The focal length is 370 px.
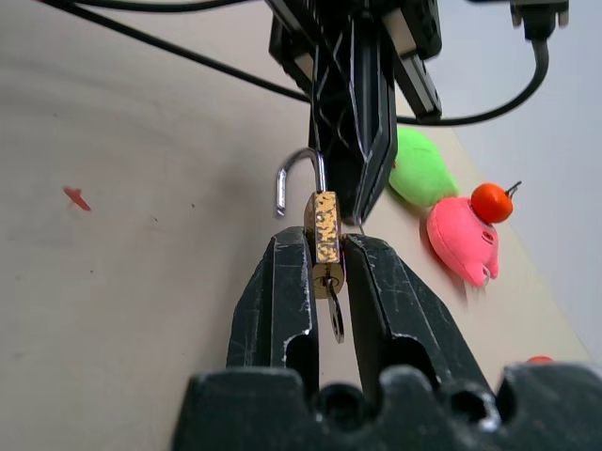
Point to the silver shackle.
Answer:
[298, 169]

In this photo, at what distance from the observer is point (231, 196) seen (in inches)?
9.11

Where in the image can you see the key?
(335, 318)

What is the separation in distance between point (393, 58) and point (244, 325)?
4.76 inches

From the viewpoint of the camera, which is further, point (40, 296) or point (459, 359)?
point (40, 296)

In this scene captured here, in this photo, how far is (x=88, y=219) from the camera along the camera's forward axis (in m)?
0.17

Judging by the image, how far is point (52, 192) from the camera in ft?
0.54

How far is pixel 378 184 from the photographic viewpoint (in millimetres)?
127

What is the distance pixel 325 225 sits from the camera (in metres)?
0.10

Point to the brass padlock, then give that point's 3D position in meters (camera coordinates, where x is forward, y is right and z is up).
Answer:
(324, 221), at (0.099, 0.007, 0.001)

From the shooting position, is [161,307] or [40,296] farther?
[161,307]

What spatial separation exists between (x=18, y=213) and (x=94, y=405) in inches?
3.30

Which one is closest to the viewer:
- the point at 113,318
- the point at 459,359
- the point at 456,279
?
the point at 459,359

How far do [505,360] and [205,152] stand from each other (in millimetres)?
326

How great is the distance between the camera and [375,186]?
125 mm

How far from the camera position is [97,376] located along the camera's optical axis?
0.14 metres

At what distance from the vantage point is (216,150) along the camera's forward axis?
0.799ft

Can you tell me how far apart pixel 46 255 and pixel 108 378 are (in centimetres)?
5.6

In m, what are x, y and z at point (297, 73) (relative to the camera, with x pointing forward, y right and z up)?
(0.152, -0.001, 0.062)

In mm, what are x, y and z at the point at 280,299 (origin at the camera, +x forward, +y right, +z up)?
(67, -3, -13)
